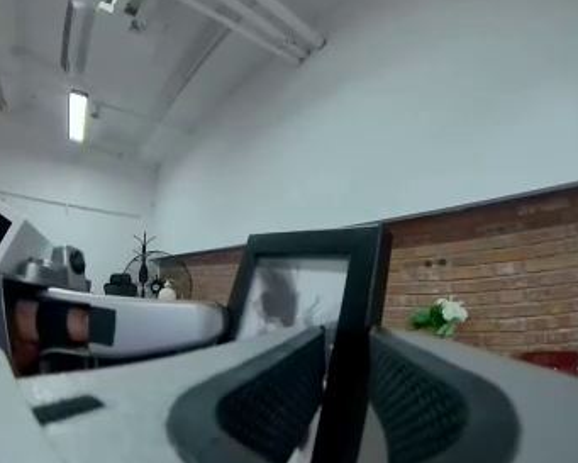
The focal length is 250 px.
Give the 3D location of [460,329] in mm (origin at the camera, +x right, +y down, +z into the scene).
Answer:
(727, 458, 937)

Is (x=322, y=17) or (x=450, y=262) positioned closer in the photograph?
(x=450, y=262)

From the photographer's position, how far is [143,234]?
431.1 centimetres

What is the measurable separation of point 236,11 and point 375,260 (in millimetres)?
1936

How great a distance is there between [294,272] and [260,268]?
24mm

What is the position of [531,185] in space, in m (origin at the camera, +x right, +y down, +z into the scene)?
(0.864, -0.152, 0.653)

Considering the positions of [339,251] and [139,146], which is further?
[139,146]

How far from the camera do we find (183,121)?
320.4 centimetres

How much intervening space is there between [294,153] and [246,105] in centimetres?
101.6

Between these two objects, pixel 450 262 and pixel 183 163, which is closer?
pixel 450 262

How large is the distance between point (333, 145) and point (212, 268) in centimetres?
189.1

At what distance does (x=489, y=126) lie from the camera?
0.772 meters

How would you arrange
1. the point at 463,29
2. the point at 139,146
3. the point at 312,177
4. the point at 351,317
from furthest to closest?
the point at 139,146
the point at 312,177
the point at 463,29
the point at 351,317

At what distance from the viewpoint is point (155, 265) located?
165.75 inches

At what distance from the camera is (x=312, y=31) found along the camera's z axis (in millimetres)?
1493

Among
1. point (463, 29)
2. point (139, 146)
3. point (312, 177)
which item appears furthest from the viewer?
point (139, 146)

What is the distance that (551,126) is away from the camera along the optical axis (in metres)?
0.581

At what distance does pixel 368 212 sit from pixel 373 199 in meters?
0.072

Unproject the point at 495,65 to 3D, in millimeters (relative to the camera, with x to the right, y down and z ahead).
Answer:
(859, -720, 731)

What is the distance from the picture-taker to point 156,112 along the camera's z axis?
10.031 ft

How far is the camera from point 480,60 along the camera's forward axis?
0.781 meters

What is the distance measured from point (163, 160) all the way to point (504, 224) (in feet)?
15.929

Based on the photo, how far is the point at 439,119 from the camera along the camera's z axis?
0.939 meters
